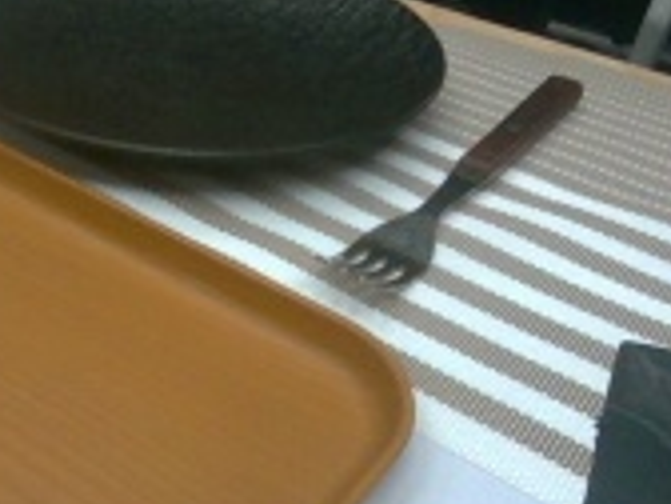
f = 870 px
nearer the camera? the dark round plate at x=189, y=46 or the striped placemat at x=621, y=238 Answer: the striped placemat
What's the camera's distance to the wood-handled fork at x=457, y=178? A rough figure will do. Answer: ~34 cm
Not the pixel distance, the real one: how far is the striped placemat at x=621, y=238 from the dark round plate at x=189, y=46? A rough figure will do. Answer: ~19 cm
